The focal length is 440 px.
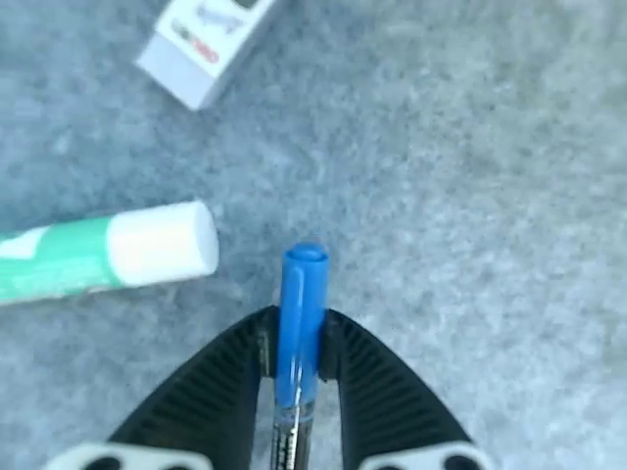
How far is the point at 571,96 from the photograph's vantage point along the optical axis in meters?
0.115

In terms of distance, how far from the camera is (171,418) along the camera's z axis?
84 millimetres

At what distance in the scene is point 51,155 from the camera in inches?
4.71

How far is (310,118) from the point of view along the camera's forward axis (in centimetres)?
11.7

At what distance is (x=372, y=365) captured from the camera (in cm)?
10.4

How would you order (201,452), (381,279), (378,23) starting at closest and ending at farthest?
1. (201,452)
2. (378,23)
3. (381,279)

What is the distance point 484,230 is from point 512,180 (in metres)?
0.016

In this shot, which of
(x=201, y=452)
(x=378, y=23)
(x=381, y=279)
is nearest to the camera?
(x=201, y=452)

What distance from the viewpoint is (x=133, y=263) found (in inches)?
4.37

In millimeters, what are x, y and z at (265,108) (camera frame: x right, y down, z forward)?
(-16, -33, 116)

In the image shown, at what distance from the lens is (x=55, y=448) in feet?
0.498

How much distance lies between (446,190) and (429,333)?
0.151 feet

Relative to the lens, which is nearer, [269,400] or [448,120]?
[448,120]

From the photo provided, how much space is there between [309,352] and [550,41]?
0.101 metres

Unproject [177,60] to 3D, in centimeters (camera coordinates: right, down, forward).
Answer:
(-3.4, -4.0, 10.2)

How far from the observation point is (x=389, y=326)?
0.138 m

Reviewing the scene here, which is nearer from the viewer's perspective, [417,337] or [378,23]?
[378,23]

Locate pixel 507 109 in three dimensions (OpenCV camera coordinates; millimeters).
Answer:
(48, -33, 116)

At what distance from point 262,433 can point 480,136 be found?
115 mm

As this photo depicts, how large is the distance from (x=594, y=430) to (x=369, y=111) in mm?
133

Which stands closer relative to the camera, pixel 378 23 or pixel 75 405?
pixel 378 23

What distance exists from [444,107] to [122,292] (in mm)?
106

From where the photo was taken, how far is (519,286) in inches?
5.25
